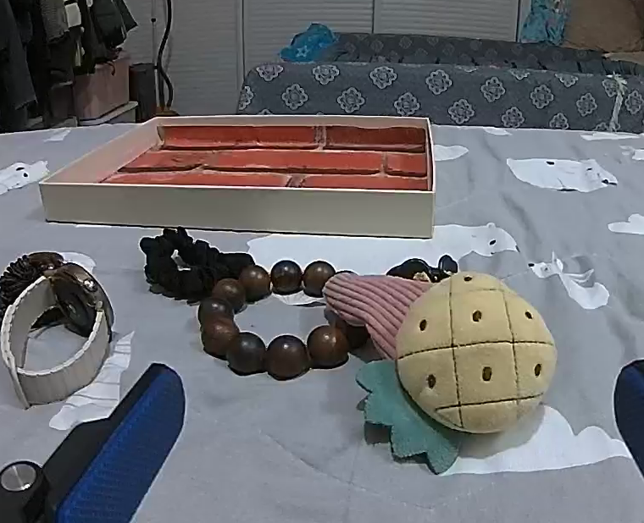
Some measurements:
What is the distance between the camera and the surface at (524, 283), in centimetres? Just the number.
29.2
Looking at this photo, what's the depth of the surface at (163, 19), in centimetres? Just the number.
323.7
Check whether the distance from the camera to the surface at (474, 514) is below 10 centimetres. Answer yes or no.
No
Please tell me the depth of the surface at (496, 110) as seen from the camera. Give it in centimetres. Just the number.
158.2
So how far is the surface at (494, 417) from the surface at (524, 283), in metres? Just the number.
0.140
